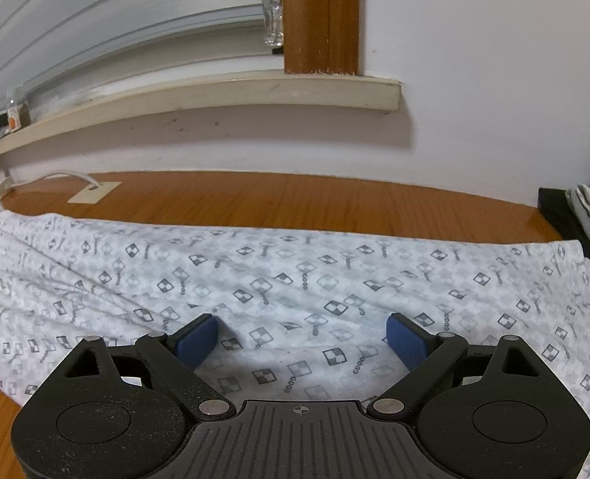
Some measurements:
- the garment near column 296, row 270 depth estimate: 18.1 cm
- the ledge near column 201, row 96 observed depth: 26.7 cm
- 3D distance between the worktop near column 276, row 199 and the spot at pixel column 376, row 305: 15.9 cm
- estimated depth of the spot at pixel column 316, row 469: 3.9 cm
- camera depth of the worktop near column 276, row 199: 28.2 cm
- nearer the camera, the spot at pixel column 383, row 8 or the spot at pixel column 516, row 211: The spot at pixel column 383, row 8
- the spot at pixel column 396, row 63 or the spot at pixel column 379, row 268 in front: The spot at pixel column 379, row 268
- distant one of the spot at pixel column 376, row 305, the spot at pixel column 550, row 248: The spot at pixel column 550, row 248
